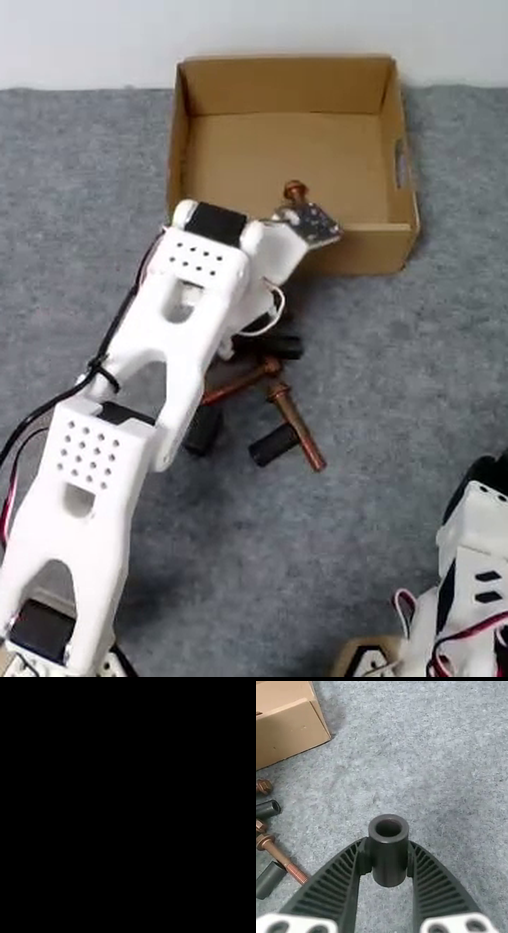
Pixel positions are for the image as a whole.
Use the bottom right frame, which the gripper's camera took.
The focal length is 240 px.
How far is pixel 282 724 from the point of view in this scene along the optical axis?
278 millimetres

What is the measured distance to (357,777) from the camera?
0.299m

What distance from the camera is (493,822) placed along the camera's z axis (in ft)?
0.803

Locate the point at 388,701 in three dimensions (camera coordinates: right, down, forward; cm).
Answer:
(1.0, -15.5, 35.0)

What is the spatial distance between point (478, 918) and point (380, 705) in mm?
332

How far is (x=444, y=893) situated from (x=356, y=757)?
0.825ft

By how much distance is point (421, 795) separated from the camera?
27.3 cm

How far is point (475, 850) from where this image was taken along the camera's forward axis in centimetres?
23.5

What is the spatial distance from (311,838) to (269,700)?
0.255 metres

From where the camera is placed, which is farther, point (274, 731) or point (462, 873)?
point (274, 731)

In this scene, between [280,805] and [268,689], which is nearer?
[280,805]

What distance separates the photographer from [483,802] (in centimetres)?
25.6

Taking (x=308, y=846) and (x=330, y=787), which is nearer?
(x=308, y=846)

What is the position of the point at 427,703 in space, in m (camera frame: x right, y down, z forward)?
(0.066, -0.149, 0.336)

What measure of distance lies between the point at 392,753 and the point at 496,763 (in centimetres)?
12.9

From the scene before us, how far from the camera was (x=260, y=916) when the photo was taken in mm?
246

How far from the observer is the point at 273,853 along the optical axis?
10.27 inches
